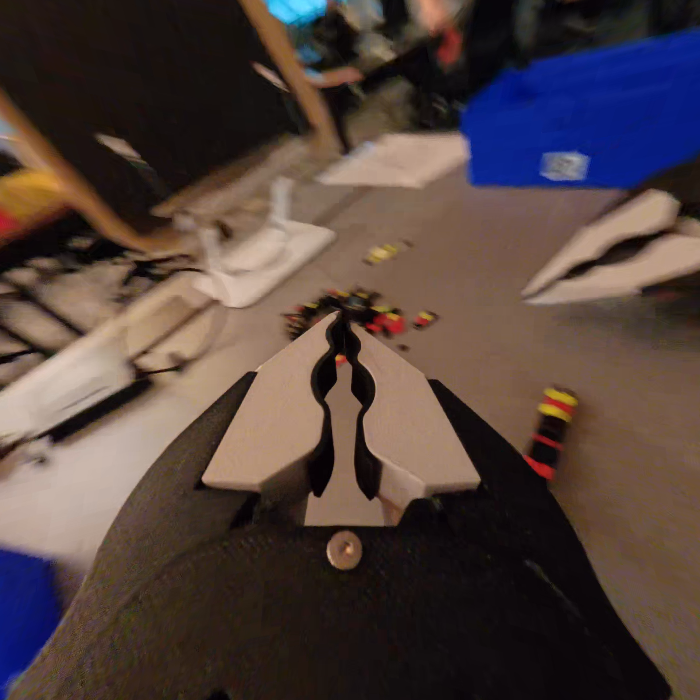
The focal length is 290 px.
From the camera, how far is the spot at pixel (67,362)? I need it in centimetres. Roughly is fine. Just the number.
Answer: 48
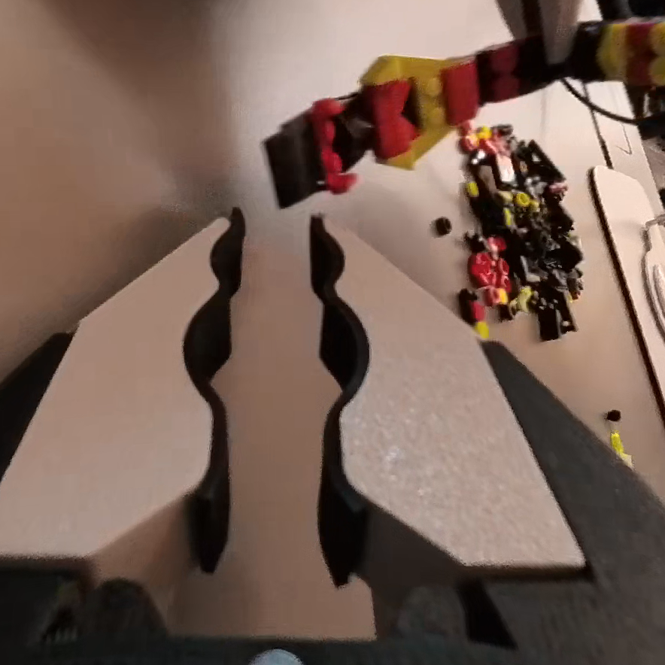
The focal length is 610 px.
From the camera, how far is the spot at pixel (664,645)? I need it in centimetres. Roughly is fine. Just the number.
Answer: 6
